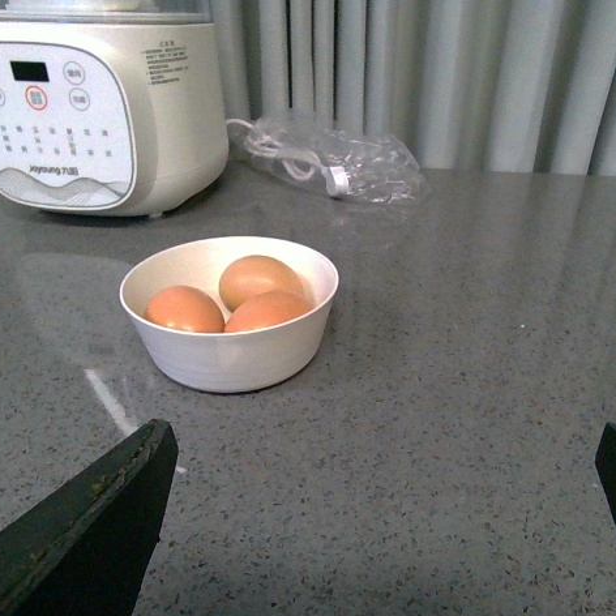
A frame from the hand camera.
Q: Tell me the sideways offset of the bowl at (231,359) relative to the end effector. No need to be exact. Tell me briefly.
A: Estimate: 0.06 metres left.
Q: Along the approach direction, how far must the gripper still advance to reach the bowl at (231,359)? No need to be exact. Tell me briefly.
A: Still 0.13 metres.
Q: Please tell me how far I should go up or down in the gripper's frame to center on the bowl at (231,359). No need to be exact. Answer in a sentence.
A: Move the gripper 0.07 metres down.
